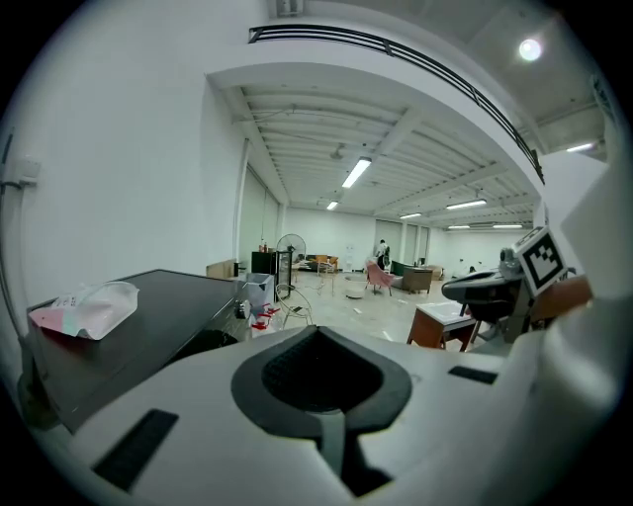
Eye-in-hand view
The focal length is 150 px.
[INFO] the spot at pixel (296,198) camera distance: 563 centimeters
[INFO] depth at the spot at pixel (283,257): 312 centimeters
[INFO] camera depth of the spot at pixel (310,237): 612 centimeters
